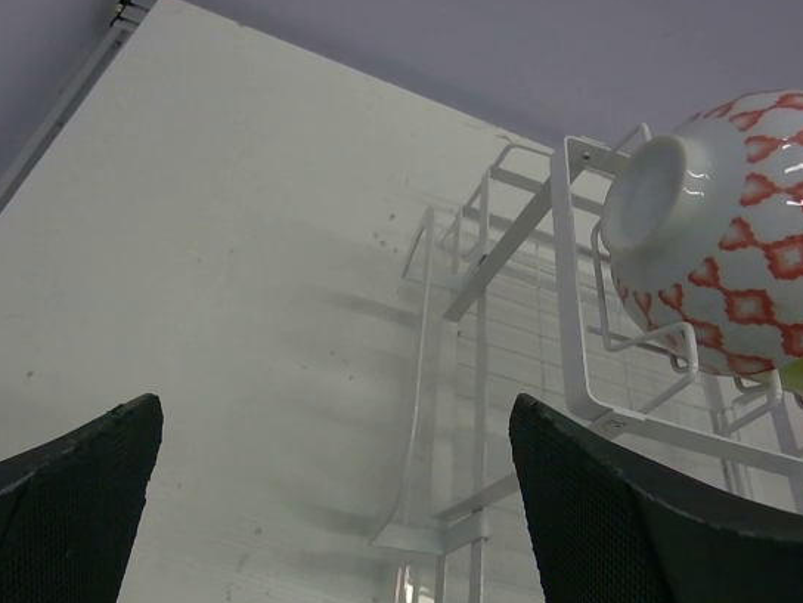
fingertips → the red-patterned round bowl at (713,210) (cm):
16.2
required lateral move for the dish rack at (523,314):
right
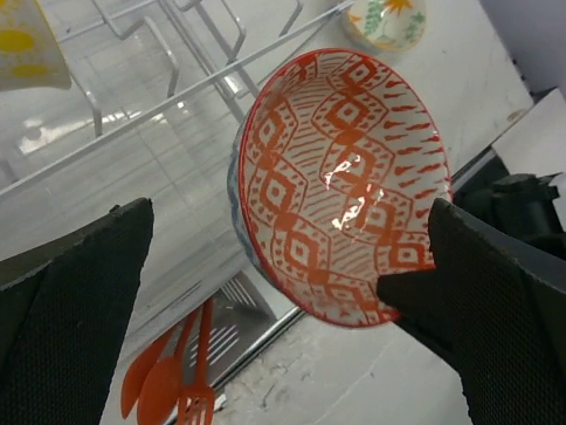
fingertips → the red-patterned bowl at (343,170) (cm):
9.8
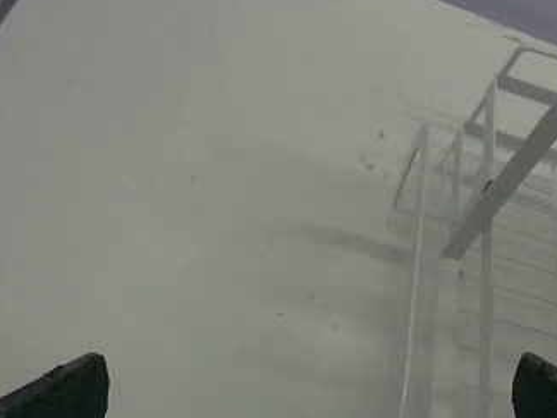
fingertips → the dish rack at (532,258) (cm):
43.2
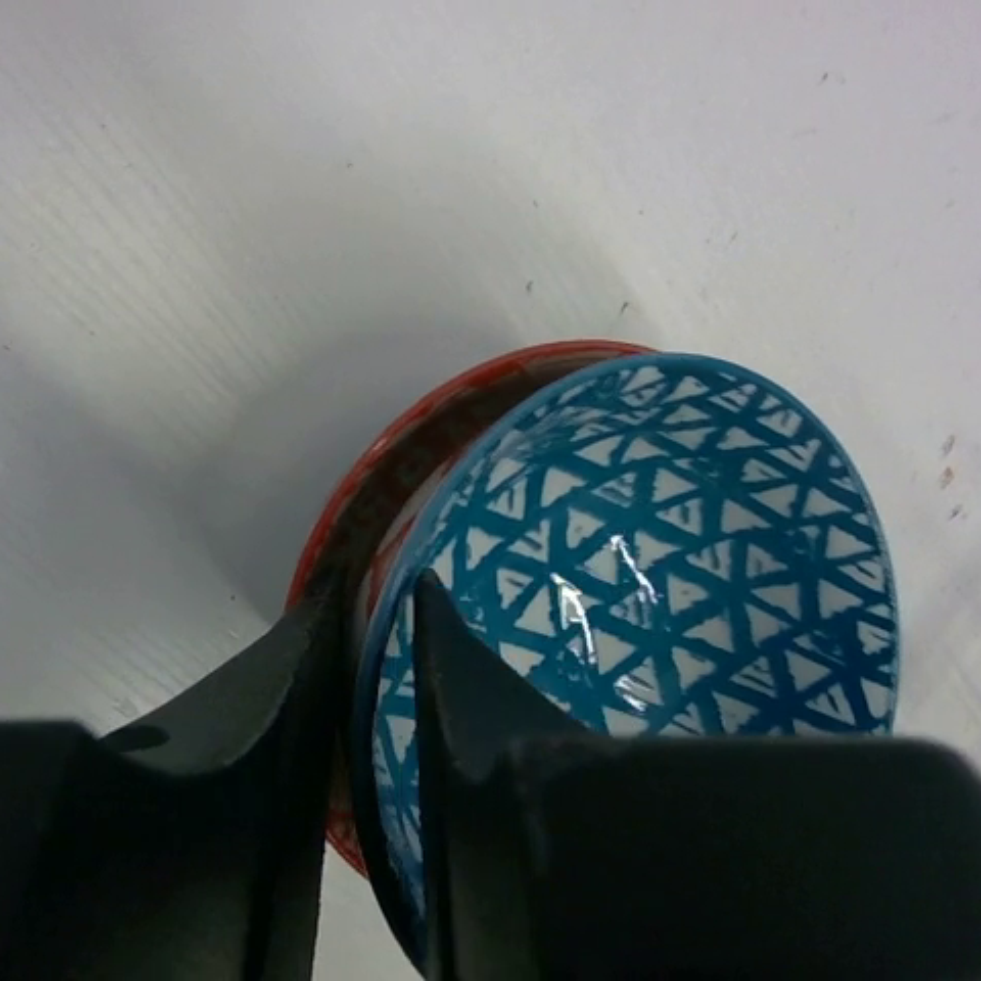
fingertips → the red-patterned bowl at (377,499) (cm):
2.5
